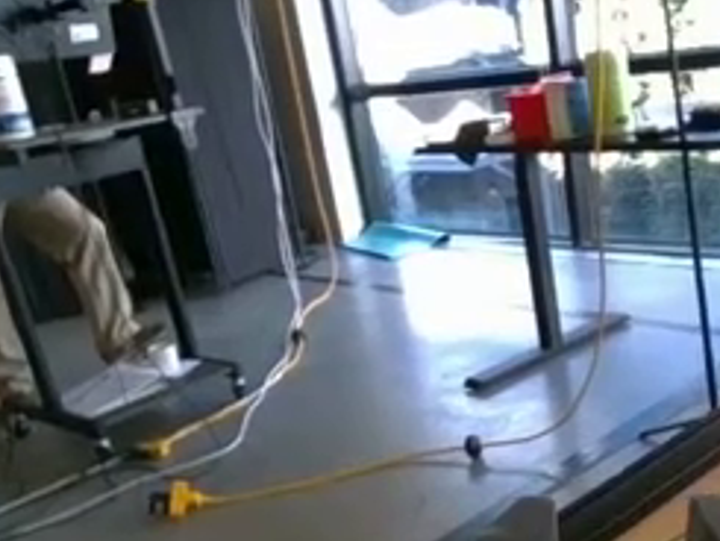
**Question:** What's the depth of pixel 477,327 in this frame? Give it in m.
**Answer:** 3.70 metres

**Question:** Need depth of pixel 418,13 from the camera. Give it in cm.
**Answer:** 490 centimetres

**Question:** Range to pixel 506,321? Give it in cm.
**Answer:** 366 centimetres

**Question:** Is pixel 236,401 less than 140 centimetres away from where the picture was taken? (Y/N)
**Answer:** N

